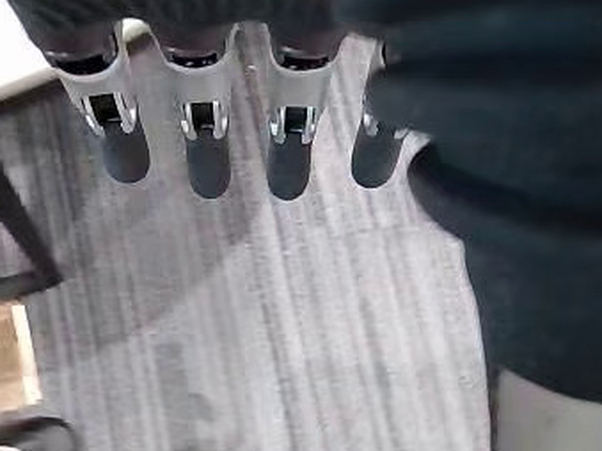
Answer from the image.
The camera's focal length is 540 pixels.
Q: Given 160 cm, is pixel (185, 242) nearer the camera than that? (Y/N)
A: Y
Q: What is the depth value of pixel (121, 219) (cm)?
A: 62.3 cm
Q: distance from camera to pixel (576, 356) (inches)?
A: 2.6 in
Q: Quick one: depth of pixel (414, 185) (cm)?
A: 7.1 cm
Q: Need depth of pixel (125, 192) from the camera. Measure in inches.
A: 25.0 in
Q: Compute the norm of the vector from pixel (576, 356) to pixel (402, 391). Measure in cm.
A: 62.7 cm
